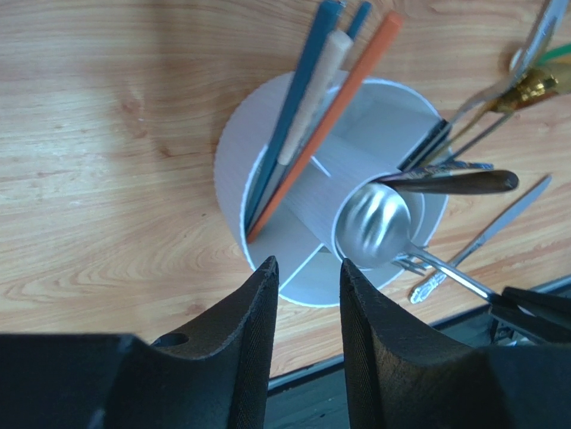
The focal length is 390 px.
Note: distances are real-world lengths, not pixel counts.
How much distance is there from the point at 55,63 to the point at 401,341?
249 millimetres

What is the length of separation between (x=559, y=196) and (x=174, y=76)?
0.489 metres

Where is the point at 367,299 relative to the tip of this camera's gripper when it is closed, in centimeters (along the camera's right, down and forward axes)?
(1.2, 0.2, -4.9)

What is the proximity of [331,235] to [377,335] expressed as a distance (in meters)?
0.127

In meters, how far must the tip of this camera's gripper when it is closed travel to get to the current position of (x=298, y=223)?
0.098

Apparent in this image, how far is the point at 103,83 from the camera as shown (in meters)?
0.245

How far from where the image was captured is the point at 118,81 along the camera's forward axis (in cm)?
24.7

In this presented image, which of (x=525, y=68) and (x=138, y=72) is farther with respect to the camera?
(x=138, y=72)

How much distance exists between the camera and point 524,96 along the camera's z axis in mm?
182

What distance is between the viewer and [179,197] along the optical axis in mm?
293

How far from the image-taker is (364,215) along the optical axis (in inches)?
8.10

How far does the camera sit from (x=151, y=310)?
1.070ft

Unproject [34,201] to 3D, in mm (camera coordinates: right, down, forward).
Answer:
(-162, -9, 259)

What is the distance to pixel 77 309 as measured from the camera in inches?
11.85

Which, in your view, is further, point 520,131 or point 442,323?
point 442,323

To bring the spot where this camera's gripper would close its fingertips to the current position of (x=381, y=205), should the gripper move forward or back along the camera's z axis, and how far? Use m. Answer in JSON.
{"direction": "forward", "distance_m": 0.057}

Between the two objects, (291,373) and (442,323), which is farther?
(442,323)

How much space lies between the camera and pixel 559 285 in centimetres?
57.9

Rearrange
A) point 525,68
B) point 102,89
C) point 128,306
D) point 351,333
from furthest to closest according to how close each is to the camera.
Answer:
point 128,306 → point 102,89 → point 525,68 → point 351,333

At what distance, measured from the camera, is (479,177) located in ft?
0.531

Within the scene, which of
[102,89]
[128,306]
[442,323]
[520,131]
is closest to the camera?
[102,89]

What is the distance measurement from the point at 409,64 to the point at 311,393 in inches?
14.52

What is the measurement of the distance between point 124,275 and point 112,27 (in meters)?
0.173

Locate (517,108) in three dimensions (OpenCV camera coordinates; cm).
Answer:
(11.8, -5.4, 18.8)

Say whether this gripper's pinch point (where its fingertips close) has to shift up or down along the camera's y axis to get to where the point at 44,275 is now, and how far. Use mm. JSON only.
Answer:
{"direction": "down", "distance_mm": 23}

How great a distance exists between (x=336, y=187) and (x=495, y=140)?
27.8 cm

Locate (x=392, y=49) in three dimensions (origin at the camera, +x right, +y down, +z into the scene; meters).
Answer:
(0.086, -0.132, 0.306)
